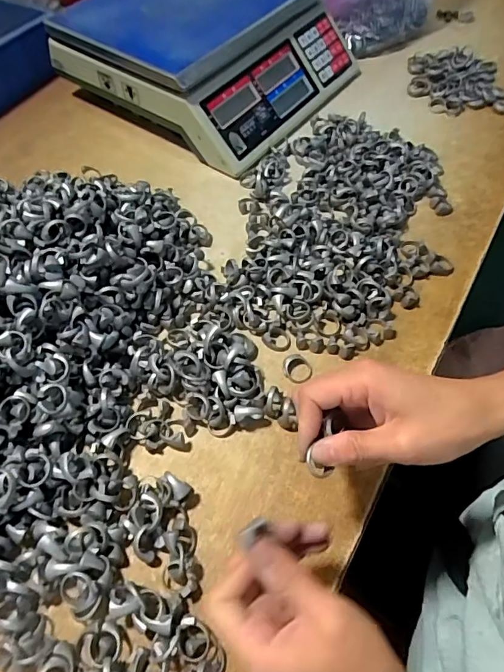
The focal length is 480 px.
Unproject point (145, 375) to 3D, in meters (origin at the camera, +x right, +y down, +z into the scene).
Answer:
(-0.088, 0.032, 0.397)

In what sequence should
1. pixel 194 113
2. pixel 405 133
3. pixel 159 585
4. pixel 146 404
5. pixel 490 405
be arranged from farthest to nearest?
pixel 405 133 → pixel 194 113 → pixel 146 404 → pixel 159 585 → pixel 490 405

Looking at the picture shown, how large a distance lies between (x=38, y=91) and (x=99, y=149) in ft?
0.453

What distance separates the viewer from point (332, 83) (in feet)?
2.073

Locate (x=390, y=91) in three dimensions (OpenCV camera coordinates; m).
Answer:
(0.193, -0.340, 0.643)

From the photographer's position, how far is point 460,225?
1.630 ft

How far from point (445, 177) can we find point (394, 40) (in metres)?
0.302

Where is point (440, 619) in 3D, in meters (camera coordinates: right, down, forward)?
(0.157, 0.236, 0.404)

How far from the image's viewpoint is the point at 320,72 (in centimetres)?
61.8

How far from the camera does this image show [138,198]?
493 millimetres

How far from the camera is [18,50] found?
22.88 inches

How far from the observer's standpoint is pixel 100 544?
13.02 inches

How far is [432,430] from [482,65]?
0.619 meters

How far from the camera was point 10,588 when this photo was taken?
0.312 m

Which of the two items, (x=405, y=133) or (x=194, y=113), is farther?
(x=405, y=133)

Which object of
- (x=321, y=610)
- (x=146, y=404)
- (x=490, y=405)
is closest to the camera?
(x=321, y=610)

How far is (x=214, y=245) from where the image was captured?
49.4cm

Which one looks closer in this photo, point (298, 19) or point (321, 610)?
point (321, 610)

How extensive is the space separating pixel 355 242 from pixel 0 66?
1.612 feet

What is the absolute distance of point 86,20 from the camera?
1.771ft

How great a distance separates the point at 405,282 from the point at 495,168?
219 mm

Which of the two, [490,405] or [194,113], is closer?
[490,405]

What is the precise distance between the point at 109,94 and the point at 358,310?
1.364 feet
